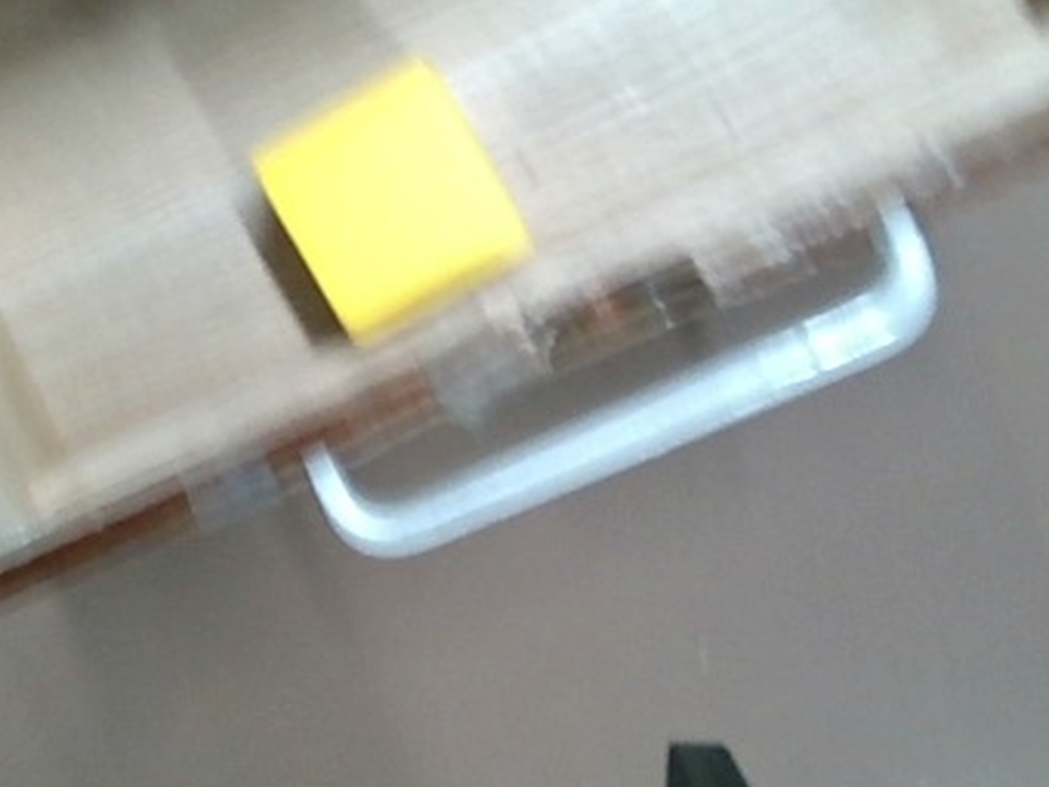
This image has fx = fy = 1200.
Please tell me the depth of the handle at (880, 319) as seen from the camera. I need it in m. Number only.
0.304
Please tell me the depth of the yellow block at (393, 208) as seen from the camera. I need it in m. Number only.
0.286
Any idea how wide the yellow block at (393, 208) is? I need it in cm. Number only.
4.9
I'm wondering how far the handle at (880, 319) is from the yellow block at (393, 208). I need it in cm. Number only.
12.8
